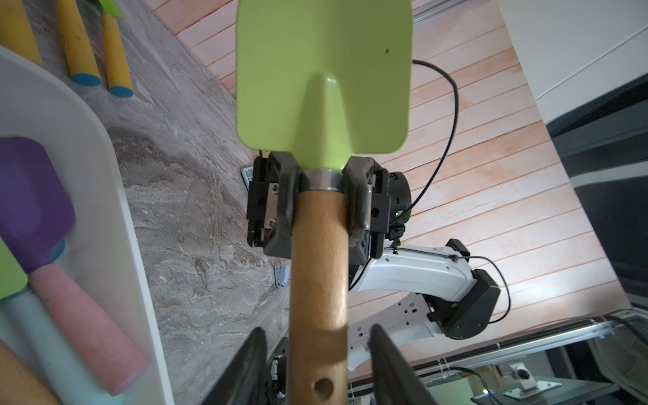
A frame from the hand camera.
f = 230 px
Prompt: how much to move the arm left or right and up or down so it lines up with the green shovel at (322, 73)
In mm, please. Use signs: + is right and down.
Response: (+2, -91)

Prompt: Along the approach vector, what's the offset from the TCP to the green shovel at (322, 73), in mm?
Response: 35

